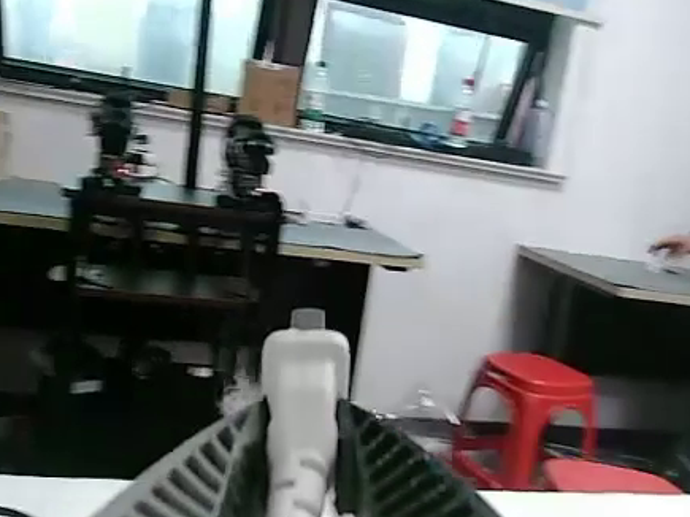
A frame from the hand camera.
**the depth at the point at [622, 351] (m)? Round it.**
Around 2.08 m.

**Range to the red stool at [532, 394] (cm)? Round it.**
The depth is 165 cm.

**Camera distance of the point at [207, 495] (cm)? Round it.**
The point at [207, 495] sits about 10 cm away.

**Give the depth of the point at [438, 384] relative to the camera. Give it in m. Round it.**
Somewhere near 2.14 m.

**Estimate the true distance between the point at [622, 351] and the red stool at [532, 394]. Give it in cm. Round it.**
approx 56 cm

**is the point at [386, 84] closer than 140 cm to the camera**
no

